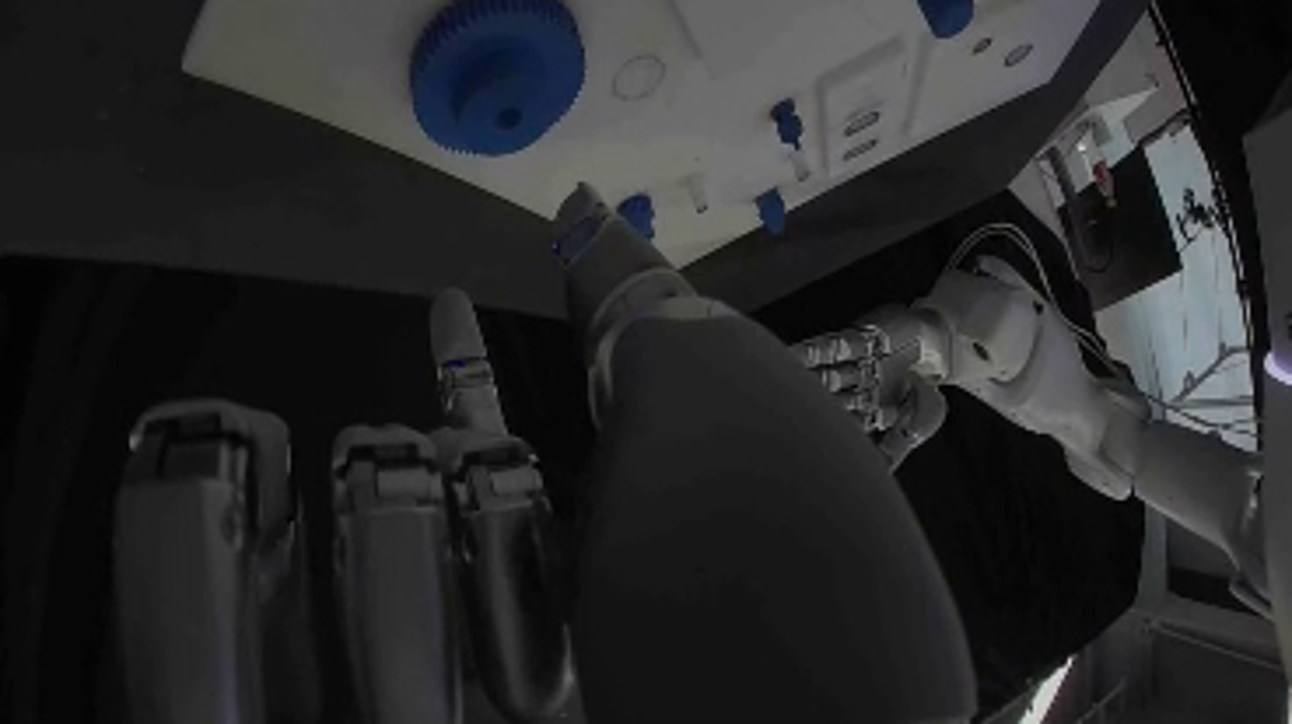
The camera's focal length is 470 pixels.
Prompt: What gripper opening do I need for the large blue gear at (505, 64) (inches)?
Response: 2.3

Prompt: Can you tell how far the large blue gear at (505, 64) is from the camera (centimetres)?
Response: 13.3

